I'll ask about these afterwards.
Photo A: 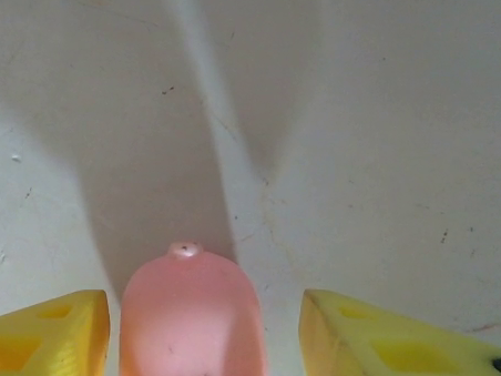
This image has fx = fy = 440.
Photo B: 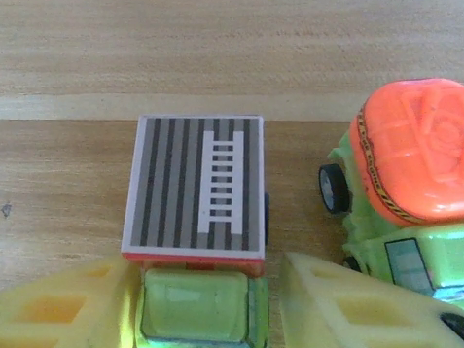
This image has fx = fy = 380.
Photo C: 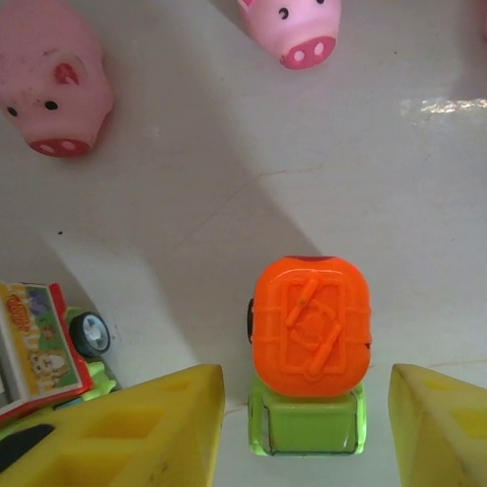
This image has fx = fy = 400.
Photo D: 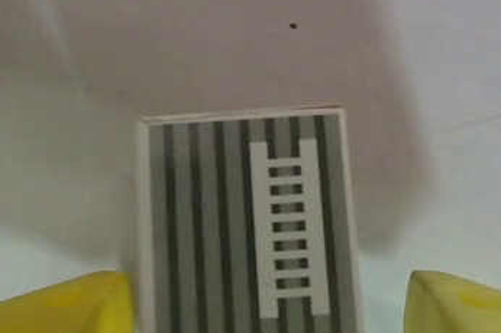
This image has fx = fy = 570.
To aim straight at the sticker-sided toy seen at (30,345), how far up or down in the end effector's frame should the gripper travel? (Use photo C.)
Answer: up by 1.2 cm
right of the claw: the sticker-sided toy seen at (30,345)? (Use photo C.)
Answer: no
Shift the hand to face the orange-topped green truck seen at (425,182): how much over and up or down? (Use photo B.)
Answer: right by 4.0 cm, then up by 3.2 cm
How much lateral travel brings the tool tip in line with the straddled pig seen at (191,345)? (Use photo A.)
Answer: left by 0.3 cm
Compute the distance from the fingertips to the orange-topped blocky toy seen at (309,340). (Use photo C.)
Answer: about 2.1 cm
